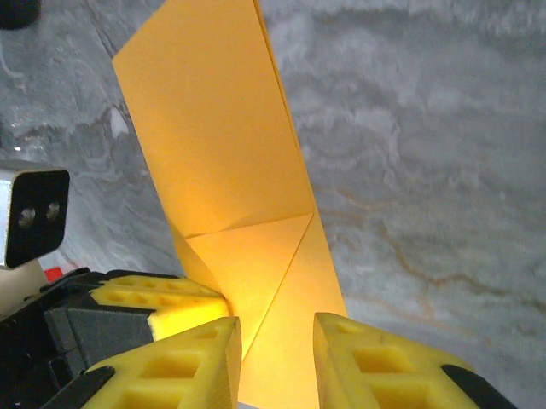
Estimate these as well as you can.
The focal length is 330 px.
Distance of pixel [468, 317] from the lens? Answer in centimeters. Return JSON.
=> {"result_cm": 9.4}
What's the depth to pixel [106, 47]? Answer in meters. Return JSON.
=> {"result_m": 0.192}
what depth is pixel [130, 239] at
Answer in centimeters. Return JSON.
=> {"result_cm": 22.7}
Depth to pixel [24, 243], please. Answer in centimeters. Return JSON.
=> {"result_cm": 14.2}
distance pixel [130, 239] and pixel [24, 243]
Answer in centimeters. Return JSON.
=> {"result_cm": 8.6}
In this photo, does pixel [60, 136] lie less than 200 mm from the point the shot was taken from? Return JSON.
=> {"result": false}
